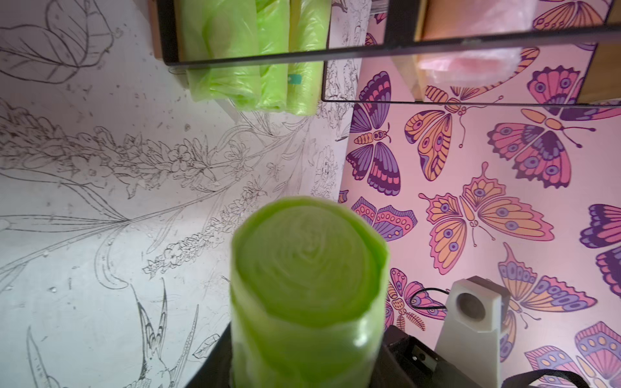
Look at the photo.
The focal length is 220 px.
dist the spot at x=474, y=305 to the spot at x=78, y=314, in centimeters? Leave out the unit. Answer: 31.6
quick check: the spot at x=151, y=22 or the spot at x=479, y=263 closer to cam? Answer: spot at x=151, y=22
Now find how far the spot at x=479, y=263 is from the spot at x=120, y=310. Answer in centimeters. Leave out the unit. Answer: 68.5
